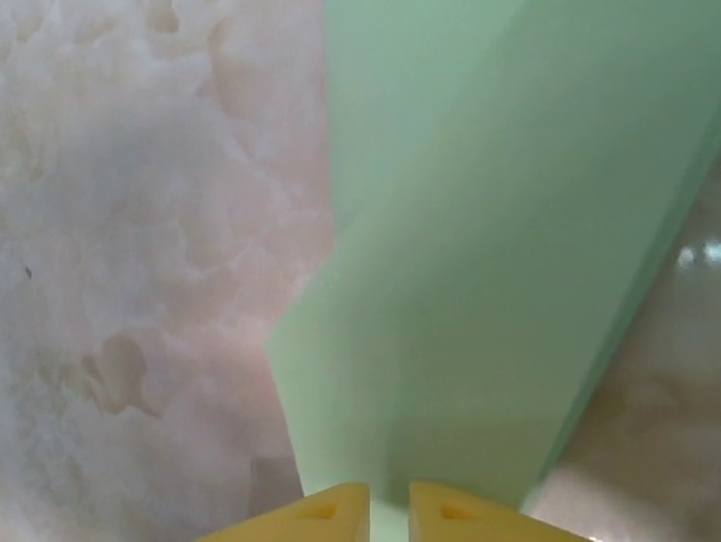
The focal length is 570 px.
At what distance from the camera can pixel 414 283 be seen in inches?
4.38

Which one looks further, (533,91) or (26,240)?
(26,240)

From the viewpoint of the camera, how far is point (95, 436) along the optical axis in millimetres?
200

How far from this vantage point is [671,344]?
84 millimetres

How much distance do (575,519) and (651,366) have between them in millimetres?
32

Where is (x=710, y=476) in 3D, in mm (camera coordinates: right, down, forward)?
(54, 32, 83)

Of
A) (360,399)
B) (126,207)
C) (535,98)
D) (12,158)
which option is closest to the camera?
(535,98)

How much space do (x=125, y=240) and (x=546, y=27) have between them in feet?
0.435

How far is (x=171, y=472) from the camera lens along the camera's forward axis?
174 millimetres

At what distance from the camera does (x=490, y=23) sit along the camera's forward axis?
0.096 metres

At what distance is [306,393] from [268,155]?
0.184ft

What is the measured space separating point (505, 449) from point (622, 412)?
0.077ft

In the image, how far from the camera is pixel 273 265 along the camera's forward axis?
0.135 m

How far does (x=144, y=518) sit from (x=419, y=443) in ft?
0.398

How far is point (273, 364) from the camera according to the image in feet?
0.457

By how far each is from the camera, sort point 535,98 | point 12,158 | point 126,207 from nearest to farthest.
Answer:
point 535,98
point 126,207
point 12,158

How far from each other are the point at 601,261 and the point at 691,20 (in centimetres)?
3.6

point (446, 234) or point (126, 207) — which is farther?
point (126, 207)

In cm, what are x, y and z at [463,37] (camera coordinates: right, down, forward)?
(1.8, -4.1, 9.9)

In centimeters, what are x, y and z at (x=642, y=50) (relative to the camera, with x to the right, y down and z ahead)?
(4.2, -3.3, 8.2)

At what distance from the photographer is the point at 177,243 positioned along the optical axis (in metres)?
0.157

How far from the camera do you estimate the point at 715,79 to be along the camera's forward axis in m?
0.077

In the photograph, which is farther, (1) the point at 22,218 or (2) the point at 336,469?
(1) the point at 22,218
